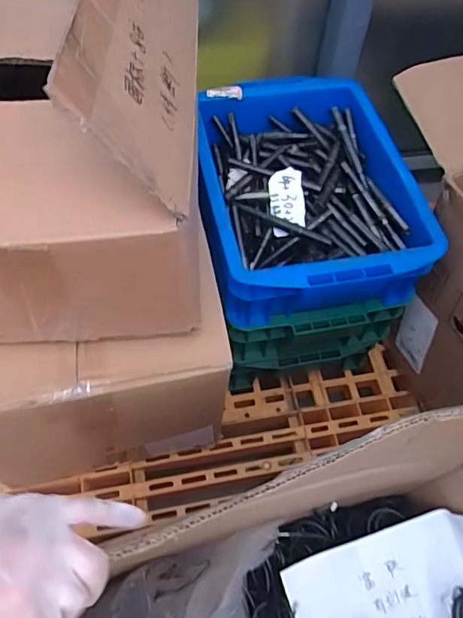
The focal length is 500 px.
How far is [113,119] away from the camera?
350 mm

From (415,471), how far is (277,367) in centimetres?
28.2

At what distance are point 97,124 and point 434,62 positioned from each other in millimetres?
633

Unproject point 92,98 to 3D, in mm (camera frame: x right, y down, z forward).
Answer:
(-92, -140, 330)

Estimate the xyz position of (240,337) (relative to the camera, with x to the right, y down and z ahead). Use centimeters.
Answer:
(1.3, 4.0, 69.0)

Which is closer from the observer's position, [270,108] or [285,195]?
[285,195]

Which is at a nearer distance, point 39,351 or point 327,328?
point 39,351

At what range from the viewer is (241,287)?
0.587 m

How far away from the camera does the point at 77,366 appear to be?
53.4 centimetres

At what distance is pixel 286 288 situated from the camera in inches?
22.69

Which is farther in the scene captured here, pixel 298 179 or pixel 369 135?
pixel 369 135

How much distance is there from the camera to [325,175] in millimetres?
708

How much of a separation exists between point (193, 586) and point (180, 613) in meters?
0.034

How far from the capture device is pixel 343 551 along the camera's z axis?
0.589 meters

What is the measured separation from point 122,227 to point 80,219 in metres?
0.039

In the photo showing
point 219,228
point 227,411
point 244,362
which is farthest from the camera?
point 227,411

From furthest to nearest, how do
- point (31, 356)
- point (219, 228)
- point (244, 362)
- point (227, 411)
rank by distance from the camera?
point (227, 411), point (244, 362), point (219, 228), point (31, 356)

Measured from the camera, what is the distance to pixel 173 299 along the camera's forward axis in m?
0.490

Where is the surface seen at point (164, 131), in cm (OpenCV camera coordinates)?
(-5.6, -14.9, 41.5)

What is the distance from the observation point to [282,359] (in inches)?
29.99

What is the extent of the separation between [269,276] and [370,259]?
125 millimetres

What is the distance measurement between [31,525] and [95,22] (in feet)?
1.112

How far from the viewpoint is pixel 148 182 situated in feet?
1.171
